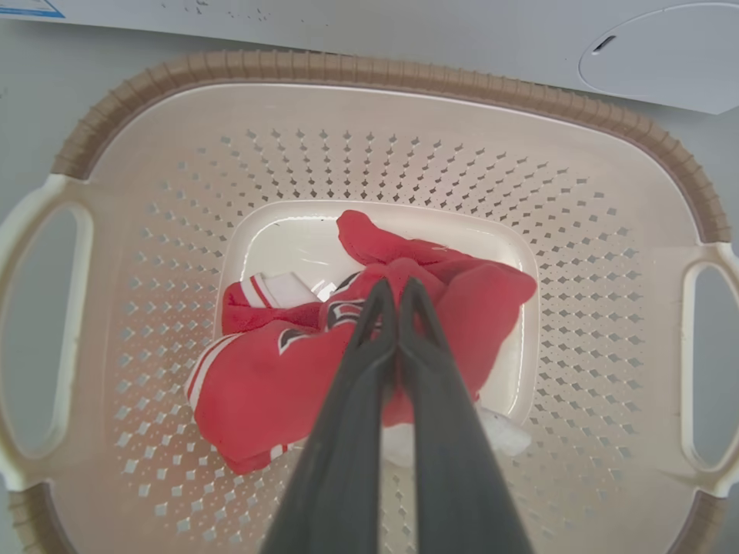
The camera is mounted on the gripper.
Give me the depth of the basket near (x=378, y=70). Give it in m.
0.170 m.
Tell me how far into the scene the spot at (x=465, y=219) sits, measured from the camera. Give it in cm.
About 31.1 cm from the camera.
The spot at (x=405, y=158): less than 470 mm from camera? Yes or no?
Yes
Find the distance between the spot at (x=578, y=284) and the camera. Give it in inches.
Roughly 10.6 in.
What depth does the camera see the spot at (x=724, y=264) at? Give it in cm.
The camera is 16.8 cm from the spot at (x=724, y=264).
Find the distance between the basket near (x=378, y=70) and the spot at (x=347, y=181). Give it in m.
Straight line: 0.113 m.
